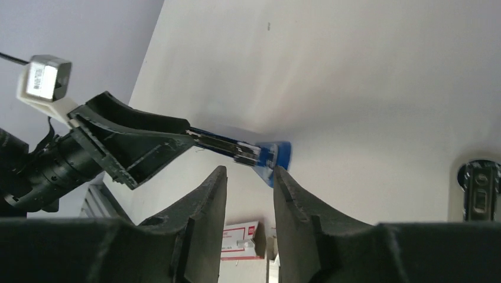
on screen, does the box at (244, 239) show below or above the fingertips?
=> below
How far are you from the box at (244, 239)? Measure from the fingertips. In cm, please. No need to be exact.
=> 17cm
